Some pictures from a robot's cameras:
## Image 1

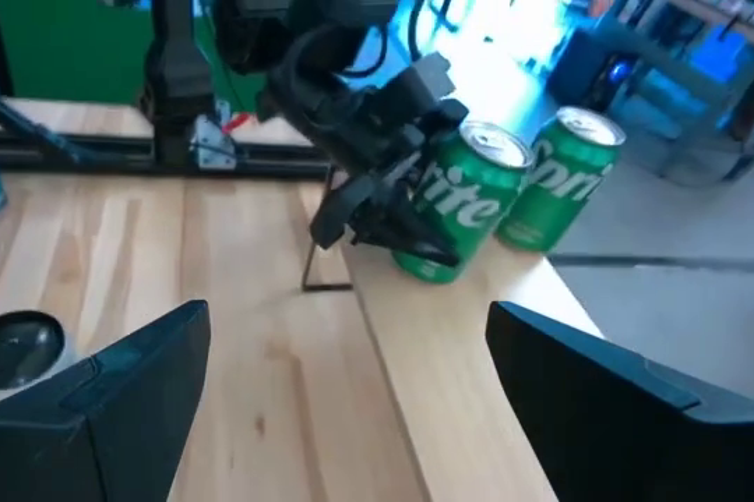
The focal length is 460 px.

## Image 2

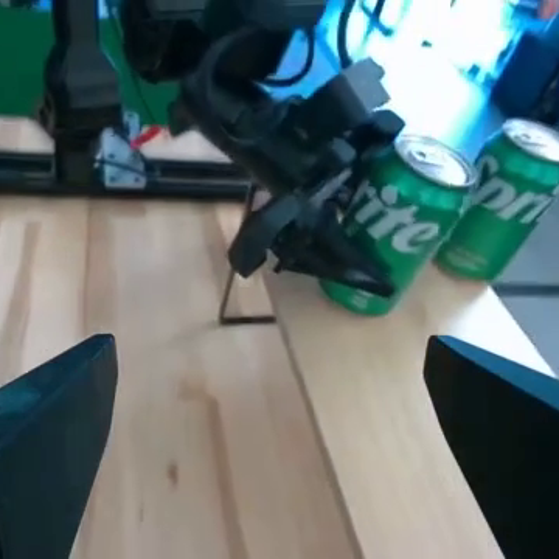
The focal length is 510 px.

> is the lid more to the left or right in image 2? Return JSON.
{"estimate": "right"}
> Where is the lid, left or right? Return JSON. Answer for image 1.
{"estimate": "right"}
